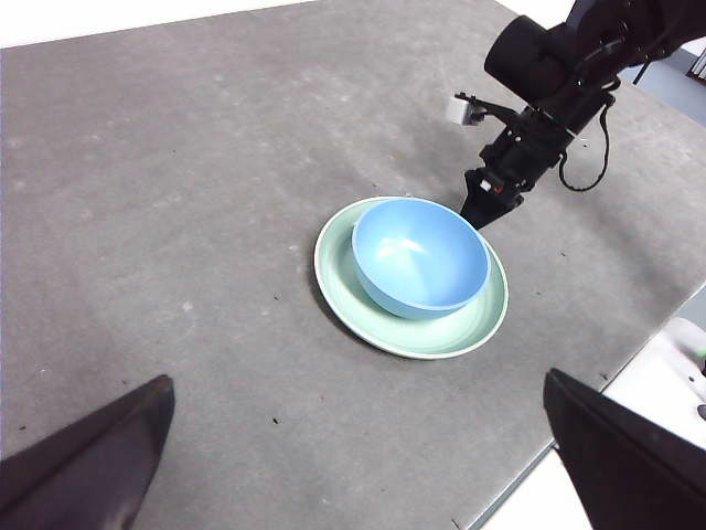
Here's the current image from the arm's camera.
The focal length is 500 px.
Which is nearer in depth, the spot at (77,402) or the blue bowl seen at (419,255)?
The spot at (77,402)

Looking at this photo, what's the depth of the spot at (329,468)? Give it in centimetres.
~39 cm

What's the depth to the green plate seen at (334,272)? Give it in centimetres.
~50 cm

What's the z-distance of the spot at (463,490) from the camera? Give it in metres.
~0.40 m

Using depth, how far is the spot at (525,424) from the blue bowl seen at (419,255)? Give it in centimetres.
~20 cm

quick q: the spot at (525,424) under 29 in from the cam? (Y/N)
Y

